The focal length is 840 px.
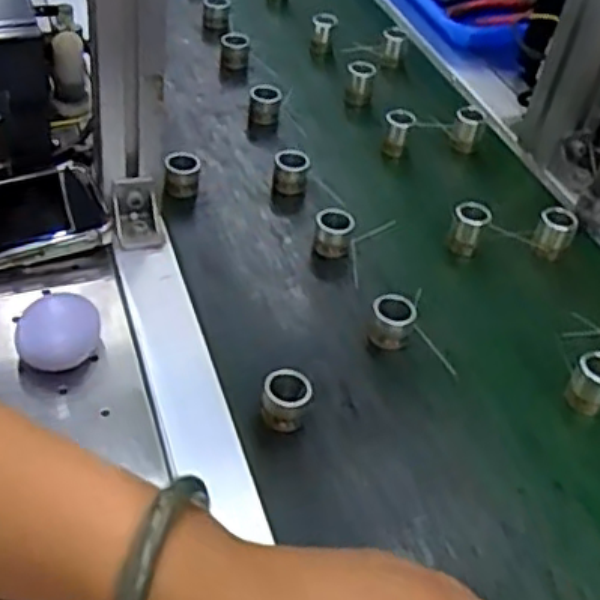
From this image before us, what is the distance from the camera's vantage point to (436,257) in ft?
1.97

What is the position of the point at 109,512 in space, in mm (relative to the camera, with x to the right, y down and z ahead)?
(-75, 83, 330)

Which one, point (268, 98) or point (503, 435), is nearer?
point (503, 435)

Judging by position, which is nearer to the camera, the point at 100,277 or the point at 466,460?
the point at 466,460

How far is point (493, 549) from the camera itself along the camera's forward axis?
0.43m

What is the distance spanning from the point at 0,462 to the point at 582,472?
1.001ft

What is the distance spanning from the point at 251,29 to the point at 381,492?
481mm

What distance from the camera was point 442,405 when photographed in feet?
1.61

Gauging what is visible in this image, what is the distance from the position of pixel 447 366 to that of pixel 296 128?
25.6cm

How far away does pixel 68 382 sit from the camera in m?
0.46

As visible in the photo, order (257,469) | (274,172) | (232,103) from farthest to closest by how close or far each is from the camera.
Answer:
(232,103) → (274,172) → (257,469)

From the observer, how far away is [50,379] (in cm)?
45.9

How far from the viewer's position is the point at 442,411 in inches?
19.21

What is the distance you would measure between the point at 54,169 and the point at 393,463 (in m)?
0.30

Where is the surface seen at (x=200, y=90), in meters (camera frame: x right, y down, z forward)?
(-0.084, -0.177, 0.700)

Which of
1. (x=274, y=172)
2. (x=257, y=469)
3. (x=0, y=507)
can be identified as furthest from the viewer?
(x=274, y=172)

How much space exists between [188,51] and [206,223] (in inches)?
8.21

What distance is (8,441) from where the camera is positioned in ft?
1.06

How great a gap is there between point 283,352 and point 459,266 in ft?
0.55

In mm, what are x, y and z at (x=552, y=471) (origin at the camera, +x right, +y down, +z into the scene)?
(132, 90, 469)

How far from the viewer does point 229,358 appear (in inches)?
19.58

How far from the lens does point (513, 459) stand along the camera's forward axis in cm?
47.1

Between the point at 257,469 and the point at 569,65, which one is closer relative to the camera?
the point at 257,469
